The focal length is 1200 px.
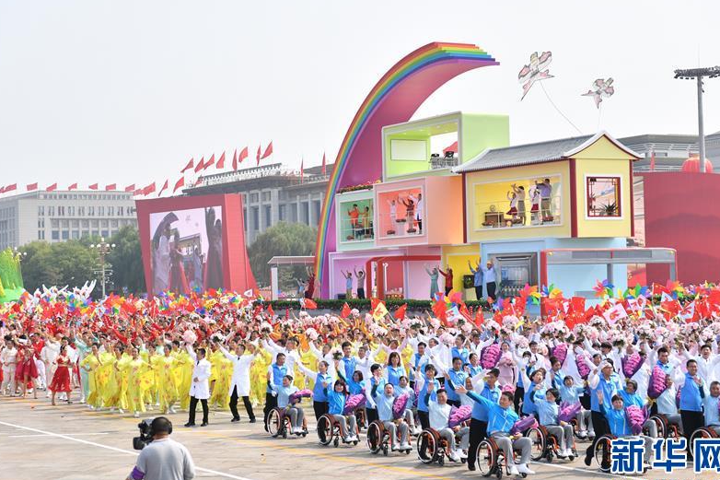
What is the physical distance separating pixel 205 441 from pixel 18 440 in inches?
136

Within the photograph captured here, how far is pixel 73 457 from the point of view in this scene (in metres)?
18.8

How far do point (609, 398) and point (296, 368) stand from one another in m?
7.81

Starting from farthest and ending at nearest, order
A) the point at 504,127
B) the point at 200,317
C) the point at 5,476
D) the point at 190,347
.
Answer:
the point at 504,127, the point at 200,317, the point at 190,347, the point at 5,476

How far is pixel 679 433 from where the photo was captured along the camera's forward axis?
1695 cm

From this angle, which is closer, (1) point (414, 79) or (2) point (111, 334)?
(2) point (111, 334)

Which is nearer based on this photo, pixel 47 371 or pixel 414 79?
pixel 47 371

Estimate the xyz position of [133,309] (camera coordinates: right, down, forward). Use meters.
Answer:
(-7.97, 2.43, 42.20)

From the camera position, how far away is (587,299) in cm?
3800

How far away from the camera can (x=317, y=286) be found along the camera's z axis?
51324mm

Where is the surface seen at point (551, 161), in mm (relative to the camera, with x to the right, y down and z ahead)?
(6297, -2568, 39475)

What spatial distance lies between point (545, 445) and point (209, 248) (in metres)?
42.4

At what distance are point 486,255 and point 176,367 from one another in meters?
18.9

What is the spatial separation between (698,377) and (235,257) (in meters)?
42.3

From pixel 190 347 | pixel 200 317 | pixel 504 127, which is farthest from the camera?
pixel 504 127

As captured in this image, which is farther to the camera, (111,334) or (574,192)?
(574,192)

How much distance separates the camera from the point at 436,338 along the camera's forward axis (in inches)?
931

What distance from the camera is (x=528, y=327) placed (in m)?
24.1

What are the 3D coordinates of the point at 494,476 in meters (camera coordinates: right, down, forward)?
(1.81, 3.18, 16.14)

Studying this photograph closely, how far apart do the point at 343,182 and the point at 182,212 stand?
1235 cm

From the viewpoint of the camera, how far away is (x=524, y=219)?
40842mm

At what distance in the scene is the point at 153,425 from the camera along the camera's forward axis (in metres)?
9.95

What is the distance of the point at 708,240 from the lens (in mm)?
49795
